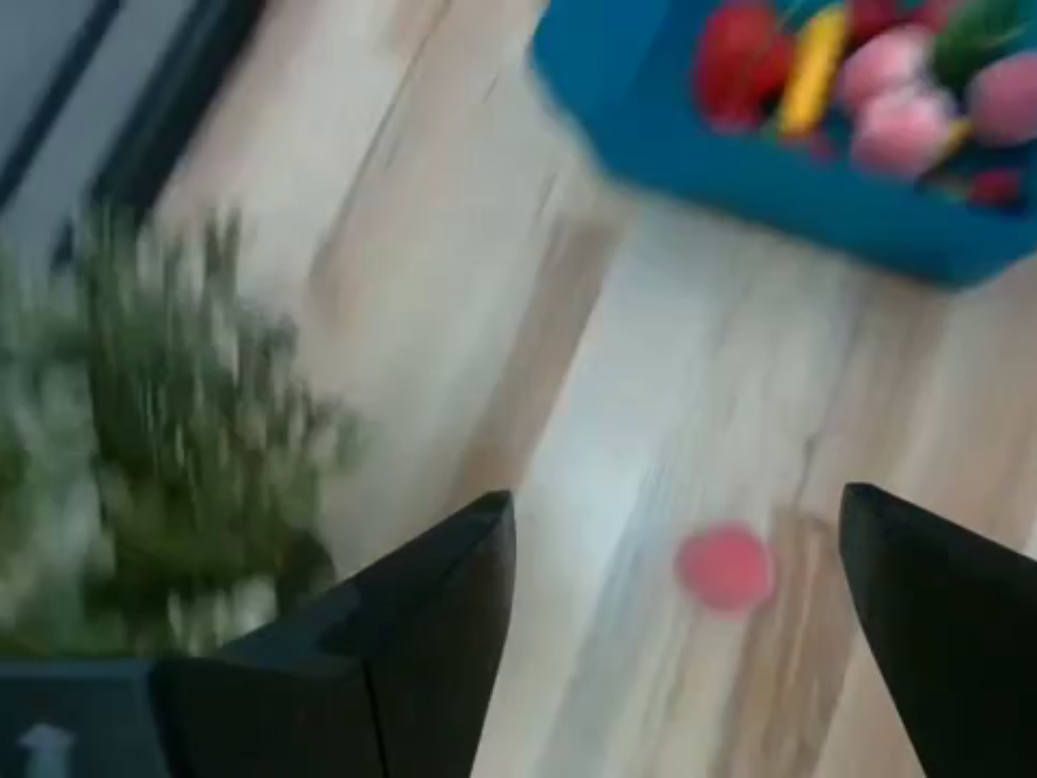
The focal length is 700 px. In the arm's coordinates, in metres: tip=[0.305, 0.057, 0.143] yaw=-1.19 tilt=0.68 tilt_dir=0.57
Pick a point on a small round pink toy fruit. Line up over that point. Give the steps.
Small round pink toy fruit: pixel (1022, 87)
Going straight down, the gripper lands at: (702, 579)
Error right in the picture ≈ 0.121 m
Error up in the picture ≈ 0.165 m
Picture right, in the arm's axes = (cos(yaw), sin(yaw)) = (cos(-1.19), sin(-1.19)) = (0.372, -0.928)
Picture up, in the arm's axes = (-sin(yaw), cos(yaw)) = (0.928, 0.372)
Move = error right * picture right + error up * picture up = 0.121 * (0.372, -0.928) + 0.165 * (0.928, 0.372) = (0.198, -0.051) m
Target = tip + move = (0.305, 0.057) + (0.198, -0.051) = (0.503, 0.006) m
Distance to move = sqrt(0.198^2 + (-0.051)^2) = 0.204 m
Lined up before the move (within 0.02 m)? 0.204 >= 0.02, so no
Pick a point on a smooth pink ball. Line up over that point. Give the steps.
Smooth pink ball: pixel (884, 65)
Going straight down, the gripper lands at: (702, 579)
Error right in the picture ≈ 0.075 m
Error up in the picture ≈ 0.178 m
Picture right, in the arm's axes = (cos(yaw), sin(yaw)) = (cos(-1.19), sin(-1.19)) = (0.372, -0.928)
Picture up, in the arm's axes = (-sin(yaw), cos(yaw)) = (0.928, 0.372)
Move = error right * picture right + error up * picture up = 0.075 * (0.372, -0.928) + 0.178 * (0.928, 0.372) = (0.193, -0.003) m
Target = tip + move = (0.305, 0.057) + (0.193, -0.003) = (0.498, 0.054) m
Distance to move = sqrt(0.193^2 + (-0.003)^2) = 0.193 m
Lined up before the move (within 0.02 m)? 0.193 >= 0.02, so no
